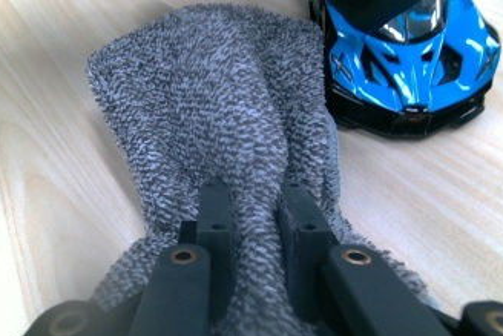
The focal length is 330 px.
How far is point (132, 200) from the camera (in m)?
0.137
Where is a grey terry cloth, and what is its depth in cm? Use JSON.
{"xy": [207, 88], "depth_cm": 9.8}
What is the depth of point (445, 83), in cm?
12.8
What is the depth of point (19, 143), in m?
0.160
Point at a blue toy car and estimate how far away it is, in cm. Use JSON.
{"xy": [413, 49], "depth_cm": 13.3}
